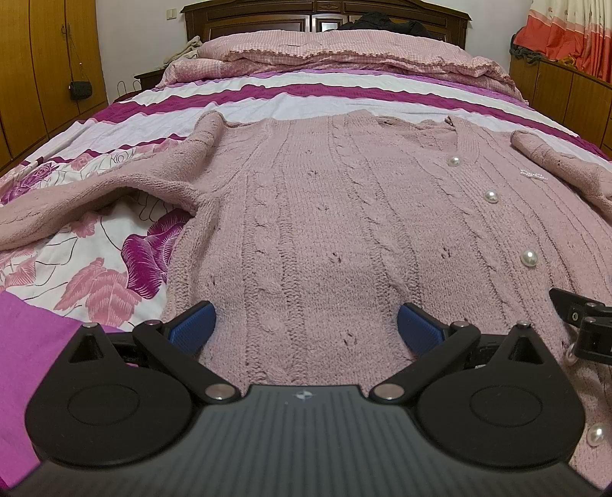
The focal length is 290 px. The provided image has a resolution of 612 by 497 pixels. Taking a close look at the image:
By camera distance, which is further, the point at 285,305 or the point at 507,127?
the point at 507,127

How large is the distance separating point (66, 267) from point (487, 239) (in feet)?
0.954

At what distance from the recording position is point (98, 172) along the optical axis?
0.912ft

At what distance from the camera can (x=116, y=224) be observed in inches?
6.80

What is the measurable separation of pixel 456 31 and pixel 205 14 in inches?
74.32

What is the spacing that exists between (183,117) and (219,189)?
0.304 meters

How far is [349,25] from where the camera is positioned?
1.375 metres

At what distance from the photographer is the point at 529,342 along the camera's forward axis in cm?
6.7

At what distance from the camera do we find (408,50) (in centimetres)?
105.7

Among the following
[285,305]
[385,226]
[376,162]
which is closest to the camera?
[285,305]

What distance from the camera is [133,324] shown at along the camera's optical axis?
13.0cm

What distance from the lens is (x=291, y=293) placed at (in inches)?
5.53

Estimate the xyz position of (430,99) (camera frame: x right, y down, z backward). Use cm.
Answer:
(28.8, -32.4, -56.0)

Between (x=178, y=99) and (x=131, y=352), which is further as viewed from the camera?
(x=178, y=99)

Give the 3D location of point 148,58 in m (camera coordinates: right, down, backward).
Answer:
(-1.312, -1.512, -1.756)

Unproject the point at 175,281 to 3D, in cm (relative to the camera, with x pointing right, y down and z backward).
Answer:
(-7.4, 2.4, -15.0)

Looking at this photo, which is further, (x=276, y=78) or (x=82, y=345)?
(x=276, y=78)

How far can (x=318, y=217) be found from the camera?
18.8 cm

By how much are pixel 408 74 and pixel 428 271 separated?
1.169 metres

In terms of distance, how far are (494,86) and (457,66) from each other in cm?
21.8

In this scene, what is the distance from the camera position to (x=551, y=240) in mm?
161

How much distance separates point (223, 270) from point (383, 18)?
206.5 centimetres

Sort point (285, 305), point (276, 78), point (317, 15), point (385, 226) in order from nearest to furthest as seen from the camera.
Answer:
1. point (285, 305)
2. point (385, 226)
3. point (276, 78)
4. point (317, 15)
